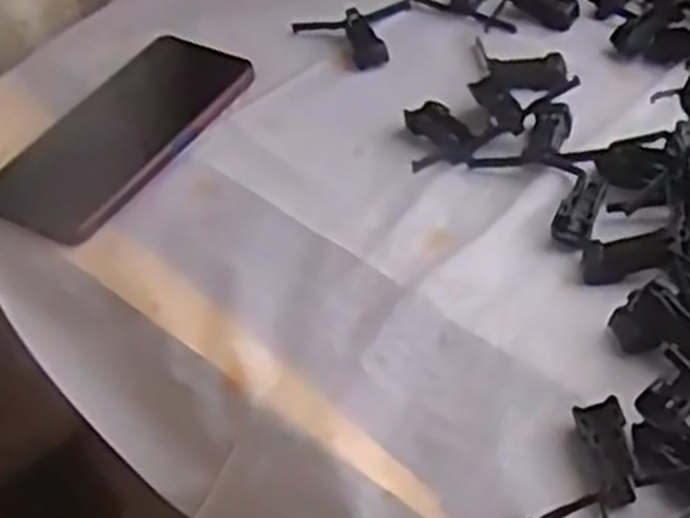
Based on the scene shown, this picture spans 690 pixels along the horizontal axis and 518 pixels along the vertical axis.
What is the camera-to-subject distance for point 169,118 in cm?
61.0

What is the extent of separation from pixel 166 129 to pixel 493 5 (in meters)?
0.22

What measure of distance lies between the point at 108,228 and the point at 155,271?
50 mm

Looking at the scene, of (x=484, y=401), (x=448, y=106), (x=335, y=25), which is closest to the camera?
(x=484, y=401)

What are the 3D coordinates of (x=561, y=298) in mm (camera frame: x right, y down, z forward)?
(109, 20, 482)

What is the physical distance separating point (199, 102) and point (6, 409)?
0.42 metres

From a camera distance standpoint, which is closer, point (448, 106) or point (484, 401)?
point (484, 401)

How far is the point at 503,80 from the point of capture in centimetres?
58.4

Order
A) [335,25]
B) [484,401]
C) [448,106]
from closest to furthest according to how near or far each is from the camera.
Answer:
[484,401] < [448,106] < [335,25]

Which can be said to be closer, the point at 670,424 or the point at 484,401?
the point at 670,424

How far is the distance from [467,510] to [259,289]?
166 mm

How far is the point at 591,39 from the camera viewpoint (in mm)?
620

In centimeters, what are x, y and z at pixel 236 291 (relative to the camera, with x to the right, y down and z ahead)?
(-5.3, 1.7, 51.4)

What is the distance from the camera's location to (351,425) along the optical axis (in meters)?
0.44

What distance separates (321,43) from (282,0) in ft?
0.17

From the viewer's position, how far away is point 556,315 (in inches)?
18.68

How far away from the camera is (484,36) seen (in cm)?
63.2

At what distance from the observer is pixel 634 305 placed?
440mm

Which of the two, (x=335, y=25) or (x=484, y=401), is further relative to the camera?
(x=335, y=25)

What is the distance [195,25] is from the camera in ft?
2.22

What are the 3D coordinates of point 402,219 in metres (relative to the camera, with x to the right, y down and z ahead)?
(0.033, -0.021, 0.536)

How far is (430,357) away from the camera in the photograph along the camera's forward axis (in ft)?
1.53

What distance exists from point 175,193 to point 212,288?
0.08 m
